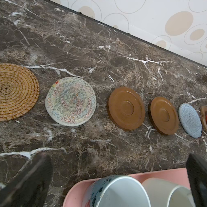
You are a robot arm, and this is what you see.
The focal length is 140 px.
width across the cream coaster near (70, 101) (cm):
10.3
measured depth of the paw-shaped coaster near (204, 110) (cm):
53.1
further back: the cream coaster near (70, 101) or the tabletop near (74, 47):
tabletop
